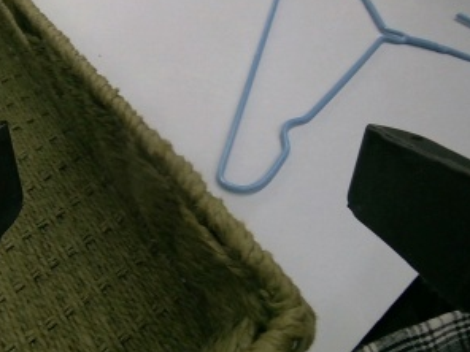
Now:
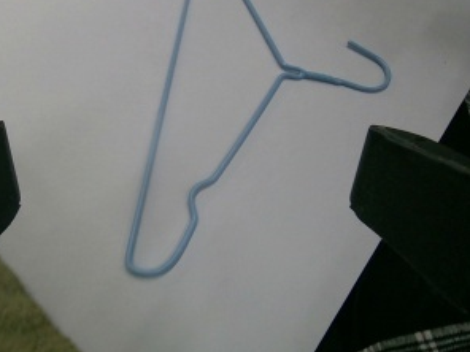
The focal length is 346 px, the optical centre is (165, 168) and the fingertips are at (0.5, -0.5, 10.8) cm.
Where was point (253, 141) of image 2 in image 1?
[349, 92]
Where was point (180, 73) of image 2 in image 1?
[277, 26]
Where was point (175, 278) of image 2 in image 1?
[264, 198]
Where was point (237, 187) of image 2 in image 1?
[330, 129]
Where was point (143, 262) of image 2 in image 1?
[234, 179]
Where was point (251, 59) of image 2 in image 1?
[350, 21]
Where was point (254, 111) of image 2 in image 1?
[351, 66]
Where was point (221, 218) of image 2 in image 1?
[313, 153]
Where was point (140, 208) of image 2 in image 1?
[233, 133]
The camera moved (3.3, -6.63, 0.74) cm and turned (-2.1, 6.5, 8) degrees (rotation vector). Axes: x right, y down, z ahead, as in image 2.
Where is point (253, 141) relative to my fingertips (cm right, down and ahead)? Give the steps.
In image 1: (349, 92)
Lens distortion: small
Without the rotation = (349, 92) rotated by (2.1, -6.5, -8) degrees = (290, 61)
Disparity in y = 61 - 141 = -80 px
Pixels from centre = 61 - 168 = -107 px
Depth = (focal length * move down - pixels from centre * move ahead) / disparity = (346 * (-6.63) - (-107) * 0.74) / (-80) = (-2293.98 - (-79.18)) / (-80) = -2214.8 / (-80) = 27.7 cm
Right of the camera = (x - centre x) * depth / focal length = (253 - 165) * 27.7 / 346 = 7.0 cm
Down from the camera = (y - centre y) * depth / focal length = (141 - 168) * 27.7 / 346 = -2.2 cm
Offset = (right, down, depth) - fingertips = (7.0, -2.2, 27.7) - (0.5, -0.5, 10.8) = (6.5, -1.7, 16.9) cm
Between the fingers? no
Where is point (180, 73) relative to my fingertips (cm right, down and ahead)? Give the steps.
In image 1: (277, 26)
Lens distortion: small
Without the rotation = (277, 26) rotated by (2.1, -6.5, -8) degrees = (215, 4)
Disparity in y = 4 - 73 = -69 px
Pixels from centre = 4 - 168 = -164 px
Depth = (focal length * move down - pixels from centre * move ahead) / disparity = (346 * (-6.63) - (-164) * 0.74) / (-69) = (-2293.98 - (-121.36)) / (-69) = -2172.62 / (-69) = 31.5 cm
Right of the camera = (x - centre x) * depth / focal length = (180 - 165) * 31.5 / 346 = 1.4 cm
Down from the camera = (y - centre y) * depth / focal length = (73 - 168) * 31.5 / 346 = -8.6 cm
Offset = (right, down, depth) - fingertips = (1.4, -8.6, 31.5) - (0.5, -0.5, 10.8) = (0.9, -8.1, 20.7) cm
Between the fingers? no
